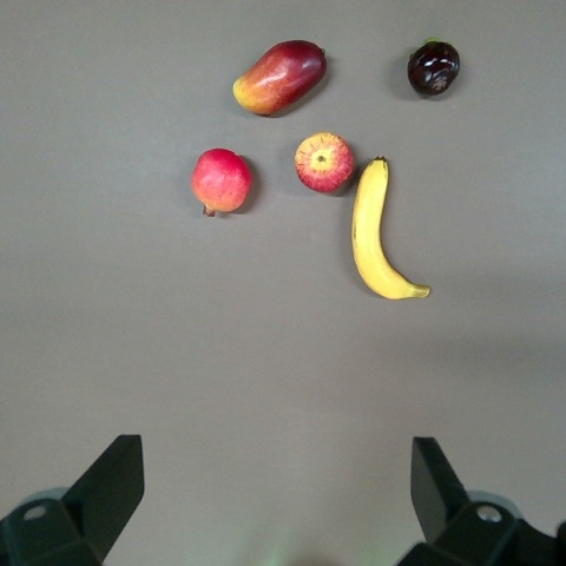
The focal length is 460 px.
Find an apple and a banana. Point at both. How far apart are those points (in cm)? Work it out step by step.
Apple: pixel (323, 159), depth ≈ 55.1 cm
Banana: pixel (381, 277), depth ≈ 59.4 cm
Offset in the image plane ≈ 16.1 cm
Depth offset = 59.4 - 55.1 = 4.3 cm
Total distance = sqrt(offset in the image plane^2 + depth offset^2) = sqrt(16.1^2 + 4.3^2) = 16.7 cm
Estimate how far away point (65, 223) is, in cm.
67.1
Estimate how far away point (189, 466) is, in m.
0.71
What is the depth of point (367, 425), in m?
0.67
